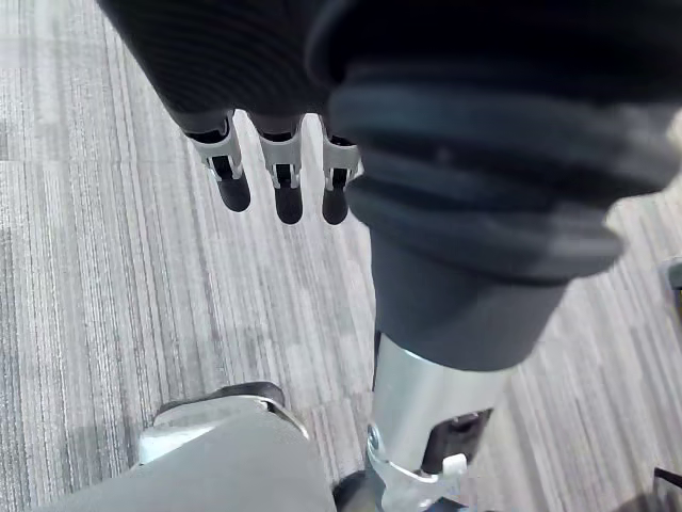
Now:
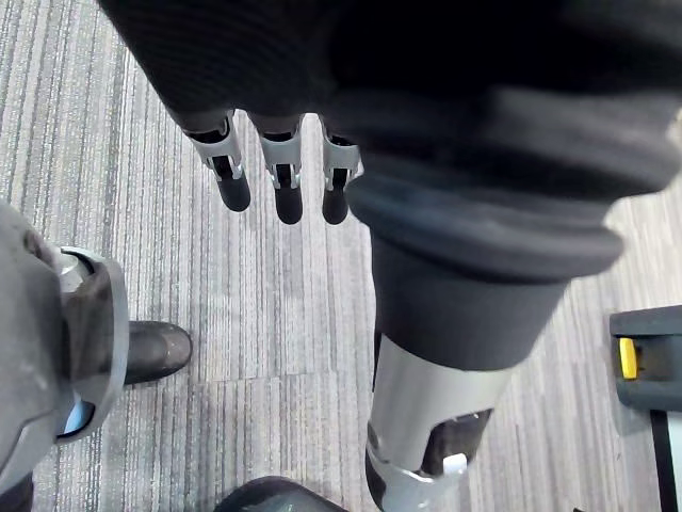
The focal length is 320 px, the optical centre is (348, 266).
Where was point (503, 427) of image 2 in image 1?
[562, 403]
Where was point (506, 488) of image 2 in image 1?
[576, 456]
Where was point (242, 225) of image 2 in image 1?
[302, 287]
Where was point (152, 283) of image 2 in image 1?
[253, 347]
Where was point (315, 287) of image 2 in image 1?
[367, 320]
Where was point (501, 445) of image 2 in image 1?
[563, 419]
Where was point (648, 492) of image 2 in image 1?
out of view
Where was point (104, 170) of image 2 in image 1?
[205, 277]
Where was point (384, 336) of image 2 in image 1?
on the gripper
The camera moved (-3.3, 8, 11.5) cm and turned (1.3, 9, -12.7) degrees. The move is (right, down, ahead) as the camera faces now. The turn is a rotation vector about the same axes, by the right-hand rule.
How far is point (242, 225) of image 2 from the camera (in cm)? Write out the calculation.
Match in image 1: (302, 287)
Lens distortion: small
With the camera's turn undone = (302, 287) rotated by (-1.3, -9, 12.7) degrees = (245, 278)
Disparity in y = 278 - 225 = 53 px
Pixels from centre = 278 - 266 = 12 px
Depth = (focal length * move down - pixels from centre * move ahead) / disparity = (320 * 8 - 12 * 11.5) / 53 = (2560 - 138) / 53 = 2422 / 53 = 45.7 cm
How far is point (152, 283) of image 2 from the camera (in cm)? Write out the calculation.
Match in image 1: (253, 347)
Lens distortion: small
With the camera's turn undone = (253, 347) rotated by (-1.3, -9, 12.7) degrees = (177, 330)
Disparity in y = 330 - 283 = 47 px
Pixels from centre = 330 - 266 = 64 px
Depth = (focal length * move down - pixels from centre * move ahead) / disparity = (320 * 8 - 64 * 11.5) / 47 = (2560 - 736) / 47 = 1824 / 47 = 38.8 cm
